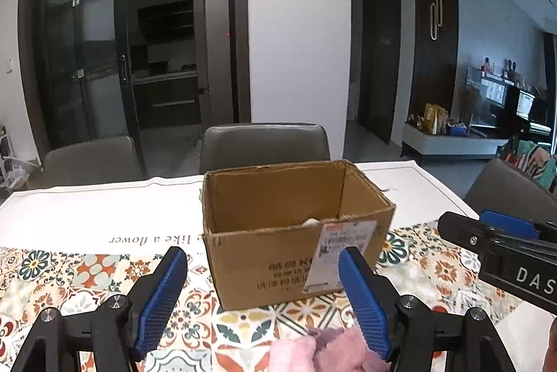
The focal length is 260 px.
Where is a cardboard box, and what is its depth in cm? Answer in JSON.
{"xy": [262, 251], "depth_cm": 27.9}
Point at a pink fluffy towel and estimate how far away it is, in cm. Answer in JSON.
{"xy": [346, 359], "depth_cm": 23.7}
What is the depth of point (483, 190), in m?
0.52
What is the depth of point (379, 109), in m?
2.95
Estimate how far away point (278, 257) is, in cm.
28.9
